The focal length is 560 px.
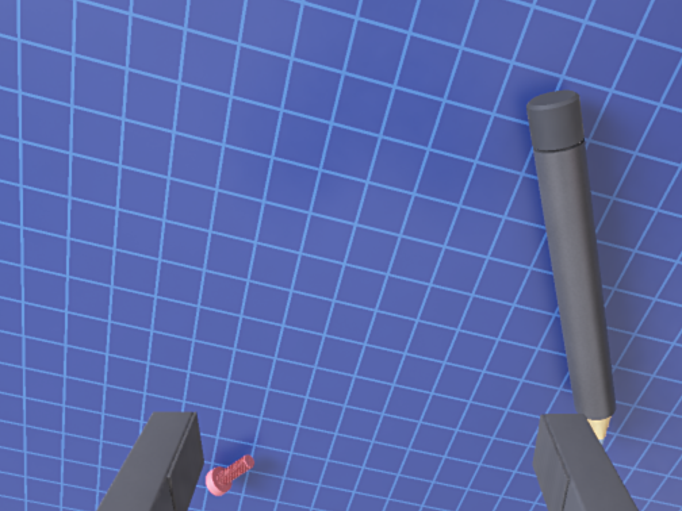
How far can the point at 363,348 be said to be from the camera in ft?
0.731

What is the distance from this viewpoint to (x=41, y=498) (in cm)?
27.4

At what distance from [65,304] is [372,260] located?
11.9cm

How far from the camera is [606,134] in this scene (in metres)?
0.177

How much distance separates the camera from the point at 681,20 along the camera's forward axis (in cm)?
16.1

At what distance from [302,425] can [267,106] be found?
13.6 centimetres

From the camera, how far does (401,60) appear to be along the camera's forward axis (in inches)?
6.74

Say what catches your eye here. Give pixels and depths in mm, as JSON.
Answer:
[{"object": "bolt", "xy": [226, 475], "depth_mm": 249}, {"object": "marker", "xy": [574, 250], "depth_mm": 181}]

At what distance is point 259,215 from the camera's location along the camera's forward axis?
19.9cm

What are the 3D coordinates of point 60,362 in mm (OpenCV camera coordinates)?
(-114, 44, 235)

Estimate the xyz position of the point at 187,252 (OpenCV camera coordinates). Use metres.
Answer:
(-0.055, -0.001, 0.207)

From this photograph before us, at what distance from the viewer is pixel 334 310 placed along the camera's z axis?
0.706ft

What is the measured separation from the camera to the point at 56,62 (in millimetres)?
179
